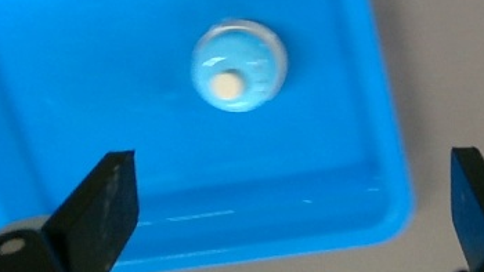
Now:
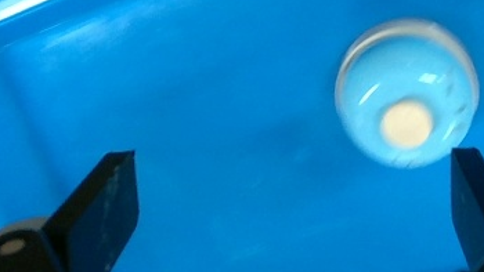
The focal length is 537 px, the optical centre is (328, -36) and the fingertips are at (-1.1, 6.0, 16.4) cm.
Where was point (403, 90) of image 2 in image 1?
[230, 65]
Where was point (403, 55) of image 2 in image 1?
[235, 44]
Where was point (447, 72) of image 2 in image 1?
[260, 57]
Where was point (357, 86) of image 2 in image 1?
[204, 58]
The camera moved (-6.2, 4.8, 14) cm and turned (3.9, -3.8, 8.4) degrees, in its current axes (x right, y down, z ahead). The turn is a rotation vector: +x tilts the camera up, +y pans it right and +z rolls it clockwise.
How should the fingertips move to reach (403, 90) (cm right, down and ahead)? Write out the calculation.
In image 1: (230, 65)
Lens distortion: small
Corrected for the turn = (230, 65) rotated by (-3.9, 3.8, -8.4) degrees = (284, 113)
Parallax in x = 284 - 403 = -119 px
Pixels from centre = 284 - 328 = -44 px
Depth = (focal length × move right - pixels from centre × move ahead) / parallax = (537 × (-6.2) - (-44) × 14) / (-119) = (-3329.4 - (-616)) / (-119) = -2713.4 / (-119) = 22.8 cm
Right of the camera = (x - centre x) × depth / focal length = (403 - 328) × 22.8 / 537 = 3.2 cm
Down from the camera = (y - centre y) × depth / focal length = (90 - (-36)) × 22.8 / 537 = 5.3 cm
Offset = (right, down, depth) - fingertips = (3.2, 5.3, 22.8) - (-1.1, 6.0, 16.4) = (4.3, -0.7, 6.4) cm
Between the fingers? no
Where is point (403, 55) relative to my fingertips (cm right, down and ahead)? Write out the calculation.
In image 1: (235, 44)
Lens distortion: small
Corrected for the turn = (235, 44) rotated by (-3.9, 3.8, -8.4) degrees = (286, 91)
Parallax in x = 286 - 403 = -117 px
Pixels from centre = 286 - 328 = -42 px
Depth = (focal length × move right - pixels from centre × move ahead) / parallax = (537 × (-6.2) - (-42) × 14) / (-117) = (-3329.4 - (-588)) / (-117) = -2741.4 / (-117) = 23.4 cm
Right of the camera = (x - centre x) × depth / focal length = (403 - 328) × 23.4 / 537 = 3.3 cm
Down from the camera = (y - centre y) × depth / focal length = (55 - (-36)) × 23.4 / 537 = 4.0 cm
Offset = (right, down, depth) - fingertips = (3.3, 4.0, 23.4) - (-1.1, 6.0, 16.4) = (4.4, -2.0, 7.0) cm
Between the fingers? no
